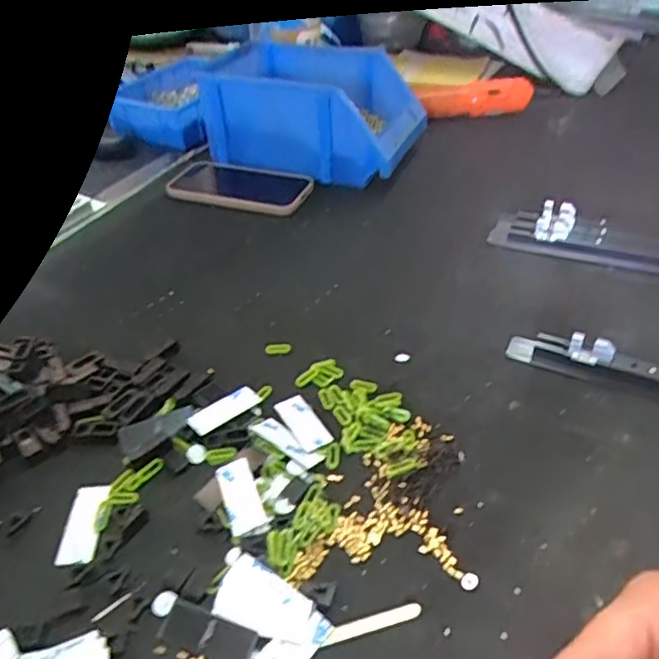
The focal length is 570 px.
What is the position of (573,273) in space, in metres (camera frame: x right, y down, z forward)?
(0.225, -0.052, 0.529)

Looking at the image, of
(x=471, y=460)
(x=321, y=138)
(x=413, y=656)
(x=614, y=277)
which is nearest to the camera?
(x=413, y=656)

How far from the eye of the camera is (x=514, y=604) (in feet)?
0.98

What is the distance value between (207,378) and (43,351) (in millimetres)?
137

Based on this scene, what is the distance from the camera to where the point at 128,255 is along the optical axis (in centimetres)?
56.7

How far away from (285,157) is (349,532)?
45.2 cm

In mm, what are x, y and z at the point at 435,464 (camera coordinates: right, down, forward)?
(67, 85, 362)

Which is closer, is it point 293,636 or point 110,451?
point 293,636

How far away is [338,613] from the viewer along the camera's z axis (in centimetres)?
29.6

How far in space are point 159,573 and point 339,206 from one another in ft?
1.39

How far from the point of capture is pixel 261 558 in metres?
0.32

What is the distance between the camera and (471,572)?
1.019 feet

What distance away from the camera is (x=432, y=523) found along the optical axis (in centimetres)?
33.3

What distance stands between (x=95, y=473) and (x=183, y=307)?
0.591 ft

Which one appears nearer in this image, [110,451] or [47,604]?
[47,604]

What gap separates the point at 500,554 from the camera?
1.054 feet

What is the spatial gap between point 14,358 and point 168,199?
27.9 centimetres

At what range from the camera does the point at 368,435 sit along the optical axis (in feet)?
1.25

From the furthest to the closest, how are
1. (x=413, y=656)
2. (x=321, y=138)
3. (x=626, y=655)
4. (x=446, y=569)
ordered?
(x=321, y=138)
(x=446, y=569)
(x=413, y=656)
(x=626, y=655)

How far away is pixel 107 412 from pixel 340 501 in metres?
0.18

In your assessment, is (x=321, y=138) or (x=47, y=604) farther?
(x=321, y=138)

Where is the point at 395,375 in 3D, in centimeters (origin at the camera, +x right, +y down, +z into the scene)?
(5.0, 3.5, 43.3)

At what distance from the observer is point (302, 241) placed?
55.9 cm
